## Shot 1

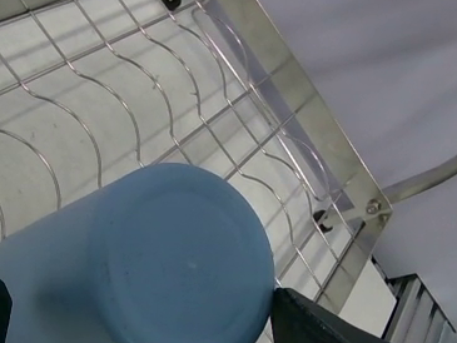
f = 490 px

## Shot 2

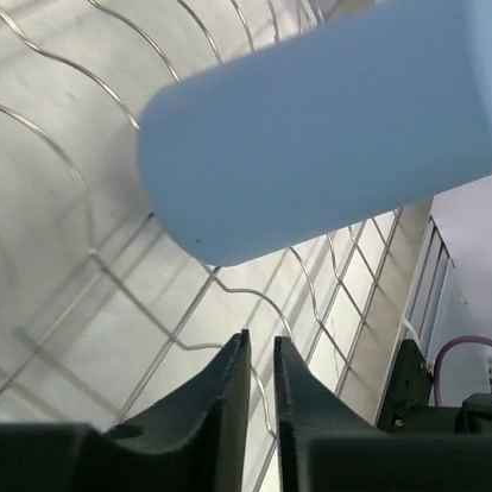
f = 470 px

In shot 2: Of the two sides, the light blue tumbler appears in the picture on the right.
